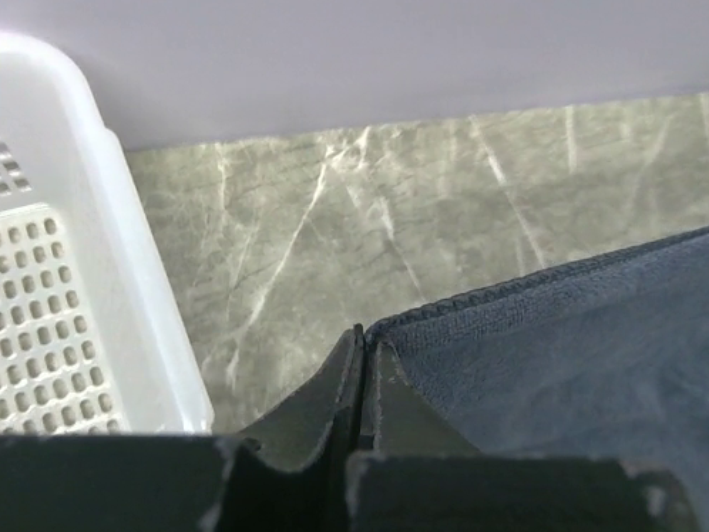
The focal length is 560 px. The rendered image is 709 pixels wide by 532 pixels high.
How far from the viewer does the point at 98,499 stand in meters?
0.032

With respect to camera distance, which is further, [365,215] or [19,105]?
[365,215]

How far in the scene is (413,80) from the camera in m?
0.374

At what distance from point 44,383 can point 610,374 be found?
35.4 centimetres

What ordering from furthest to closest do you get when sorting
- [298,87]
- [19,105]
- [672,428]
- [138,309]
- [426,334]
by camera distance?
[672,428], [298,87], [19,105], [138,309], [426,334]

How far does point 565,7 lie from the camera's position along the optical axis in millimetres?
335

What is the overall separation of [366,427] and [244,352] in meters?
0.270

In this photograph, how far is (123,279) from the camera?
24.9 centimetres

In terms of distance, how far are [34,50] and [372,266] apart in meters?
0.218

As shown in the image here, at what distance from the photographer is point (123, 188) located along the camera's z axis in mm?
257

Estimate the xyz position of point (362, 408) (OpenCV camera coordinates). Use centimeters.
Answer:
(0.1, 2.5, 9.5)

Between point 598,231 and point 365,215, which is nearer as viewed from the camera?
point 365,215

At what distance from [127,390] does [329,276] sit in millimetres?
138

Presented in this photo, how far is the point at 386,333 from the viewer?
14.6 cm

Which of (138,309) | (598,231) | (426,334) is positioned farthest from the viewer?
(598,231)

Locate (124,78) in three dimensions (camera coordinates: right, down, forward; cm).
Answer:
(-12.4, -10.1, 31.1)

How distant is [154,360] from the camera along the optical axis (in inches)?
9.27

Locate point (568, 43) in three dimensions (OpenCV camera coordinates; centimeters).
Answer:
(14.6, -15.2, 37.2)

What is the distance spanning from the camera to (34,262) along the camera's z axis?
33.3 cm

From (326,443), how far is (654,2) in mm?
391

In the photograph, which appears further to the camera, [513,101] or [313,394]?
[513,101]

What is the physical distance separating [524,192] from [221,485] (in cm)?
41.6

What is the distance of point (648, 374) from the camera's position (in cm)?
38.5
